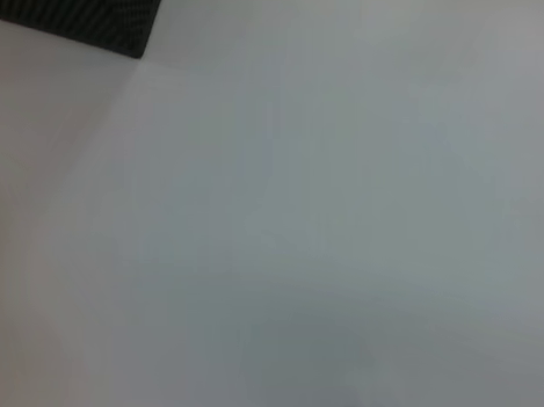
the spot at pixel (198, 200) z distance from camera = 8.2 inches.
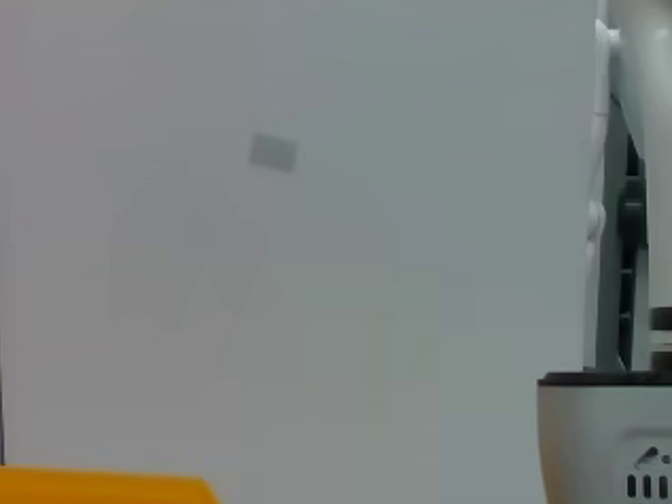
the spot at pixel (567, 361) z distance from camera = 32.8 inches.
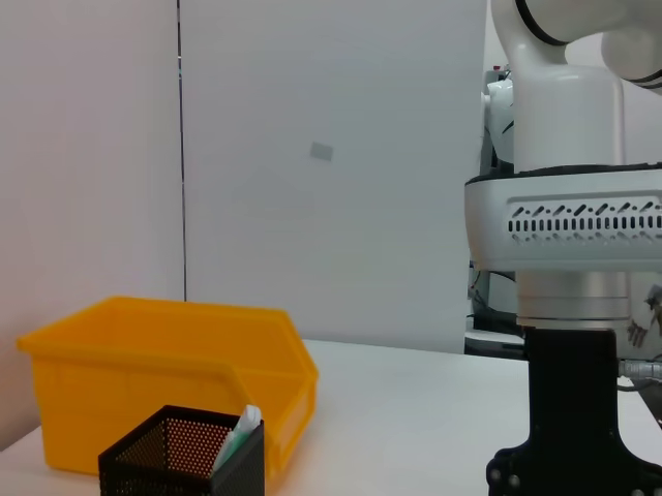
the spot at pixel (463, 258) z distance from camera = 32.8 inches.
